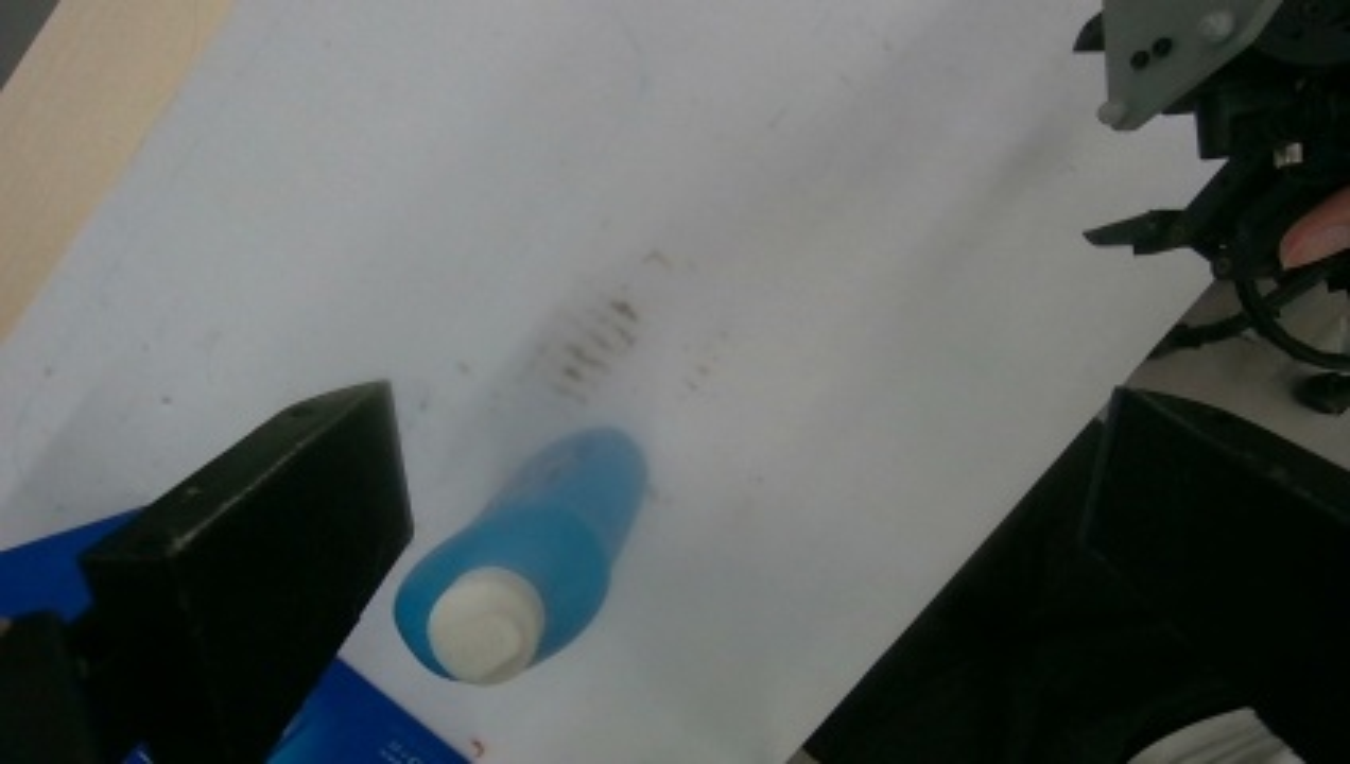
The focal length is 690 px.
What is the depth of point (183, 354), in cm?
38.7
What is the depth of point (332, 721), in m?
0.367
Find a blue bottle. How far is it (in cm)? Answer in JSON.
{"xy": [533, 552], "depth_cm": 21.9}
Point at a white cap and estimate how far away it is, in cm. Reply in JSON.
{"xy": [482, 622], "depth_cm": 19.4}
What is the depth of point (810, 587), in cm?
39.3
